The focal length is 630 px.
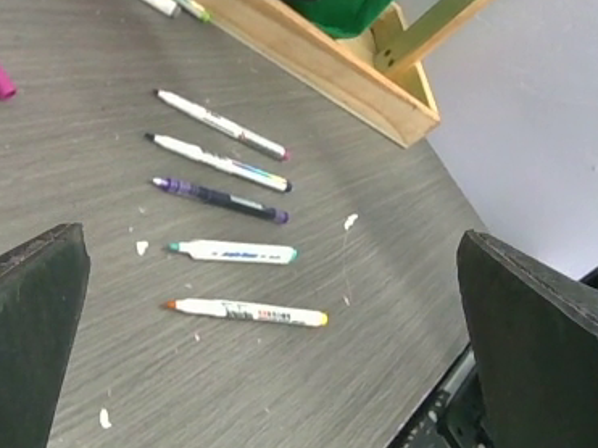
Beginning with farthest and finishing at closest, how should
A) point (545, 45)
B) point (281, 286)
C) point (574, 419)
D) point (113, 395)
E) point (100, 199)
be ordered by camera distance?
1. point (545, 45)
2. point (281, 286)
3. point (100, 199)
4. point (113, 395)
5. point (574, 419)

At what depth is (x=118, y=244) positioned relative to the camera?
370 millimetres

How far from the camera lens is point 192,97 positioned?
0.49 m

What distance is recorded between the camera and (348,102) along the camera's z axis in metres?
0.67

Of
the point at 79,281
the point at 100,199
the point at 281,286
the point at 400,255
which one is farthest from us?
the point at 400,255

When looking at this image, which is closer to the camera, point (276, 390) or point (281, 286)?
point (276, 390)

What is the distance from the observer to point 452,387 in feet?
1.79

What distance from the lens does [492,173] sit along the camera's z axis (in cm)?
84.6

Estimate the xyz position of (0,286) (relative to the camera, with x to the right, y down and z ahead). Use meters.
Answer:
(-0.049, 0.010, 0.103)

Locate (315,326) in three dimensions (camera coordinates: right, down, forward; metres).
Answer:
(0.011, 0.072, 0.460)

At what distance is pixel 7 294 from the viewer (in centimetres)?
10.4

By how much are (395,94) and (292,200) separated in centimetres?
22.0

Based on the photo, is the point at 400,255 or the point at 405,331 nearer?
the point at 405,331

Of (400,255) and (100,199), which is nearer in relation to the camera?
(100,199)

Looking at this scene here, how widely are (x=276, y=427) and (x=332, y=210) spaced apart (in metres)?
0.22

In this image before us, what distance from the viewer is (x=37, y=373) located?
12.0 cm

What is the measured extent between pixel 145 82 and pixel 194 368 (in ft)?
0.71

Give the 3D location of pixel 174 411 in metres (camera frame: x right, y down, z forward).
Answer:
(-0.066, 0.099, 0.342)

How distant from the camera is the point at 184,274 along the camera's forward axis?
0.40 meters

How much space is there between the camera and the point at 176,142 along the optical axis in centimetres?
44.2

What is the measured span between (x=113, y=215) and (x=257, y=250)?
0.350 ft

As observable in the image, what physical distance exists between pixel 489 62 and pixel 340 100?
0.833 ft
